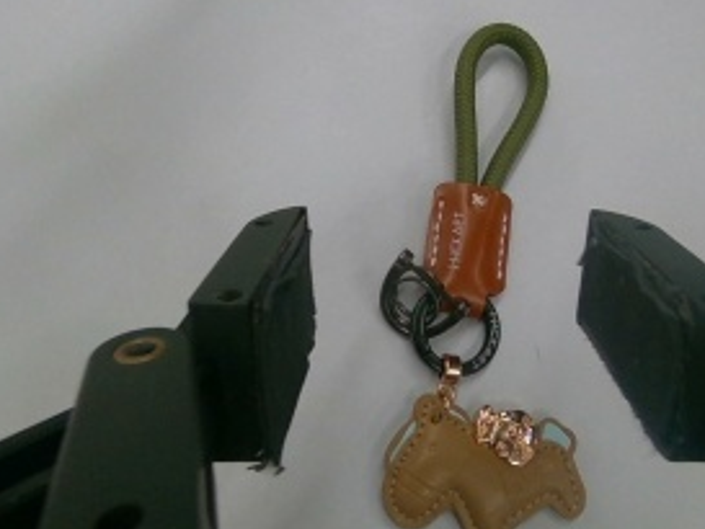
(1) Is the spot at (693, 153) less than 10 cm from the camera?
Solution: No.
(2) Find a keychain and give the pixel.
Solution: (466, 339)
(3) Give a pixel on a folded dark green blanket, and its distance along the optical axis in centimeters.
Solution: Not in this picture.
